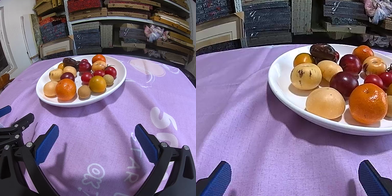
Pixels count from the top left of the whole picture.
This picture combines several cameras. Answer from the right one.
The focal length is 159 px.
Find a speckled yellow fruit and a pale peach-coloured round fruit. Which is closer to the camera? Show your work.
Speckled yellow fruit: pixel (306, 77), depth ≈ 21.1 cm
Pale peach-coloured round fruit: pixel (325, 102), depth ≈ 17.3 cm
Comparison: 17.3 < 21.1
Answer: pale peach-coloured round fruit
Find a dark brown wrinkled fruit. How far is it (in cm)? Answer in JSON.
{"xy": [321, 52], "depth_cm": 23.9}
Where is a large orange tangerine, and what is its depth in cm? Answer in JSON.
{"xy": [368, 104], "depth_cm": 16.0}
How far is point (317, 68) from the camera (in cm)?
22.2
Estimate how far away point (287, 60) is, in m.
0.275
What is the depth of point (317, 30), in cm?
119.6
